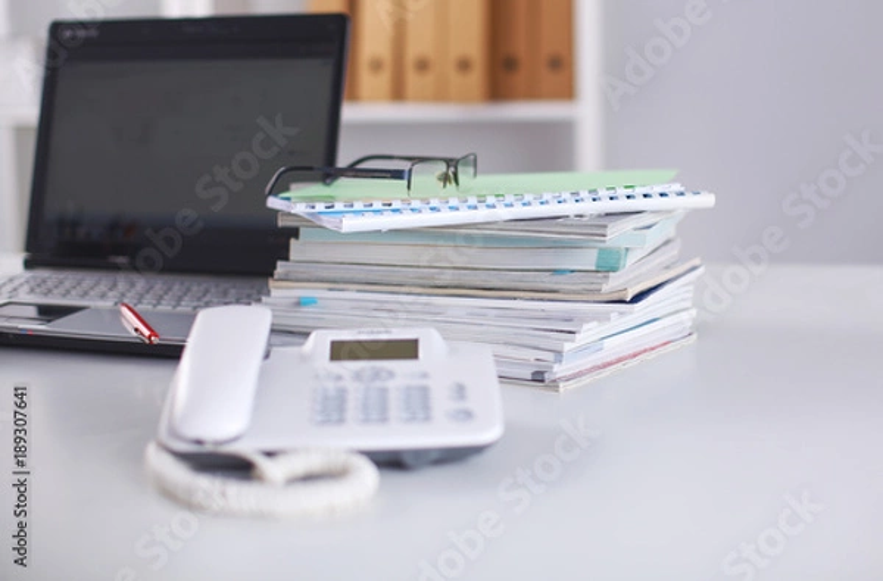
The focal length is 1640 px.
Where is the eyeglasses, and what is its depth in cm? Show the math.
Pixel: (412, 174)
Opposite edges: (274, 174), (477, 171)
Apparent span = √((477 - 274)² + (174 - 171)²) = 203 px
True span ≈ 15.1 cm
Depth = focal length × true span / apparent span = 1640 × 15.1 / 203 = 122.0 cm
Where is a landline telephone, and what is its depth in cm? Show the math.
Pixel: (321, 397)
Opposite edges: (165, 403), (498, 394)
Apparent span = √((498 - 165)² + (403 - 394)²) = 333 px
True span ≈ 19.2 cm
Depth = focal length × true span / apparent span = 1640 × 19.2 / 333 = 94.6 cm
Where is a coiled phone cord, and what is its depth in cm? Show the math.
Pixel: (268, 483)
Opposite edges: (153, 480), (377, 486)
Apparent span = √((377 - 153)² + (486 - 480)²) = 224 px
True span ≈ 12.1 cm
Depth = focal length × true span / apparent span = 1640 × 12.1 / 224 = 88.6 cm
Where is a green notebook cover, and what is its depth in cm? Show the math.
Pixel: (483, 184)
Opposite edges: (280, 196), (674, 175)
Apparent span = √((674 - 280)² + (196 - 175)²) = 395 px
True span ≈ 29.2 cm
Depth = focal length × true span / apparent span = 1640 × 29.2 / 395 = 121.2 cm
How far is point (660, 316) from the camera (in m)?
1.186
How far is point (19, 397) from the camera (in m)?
1.087
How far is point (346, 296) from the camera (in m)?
1.164
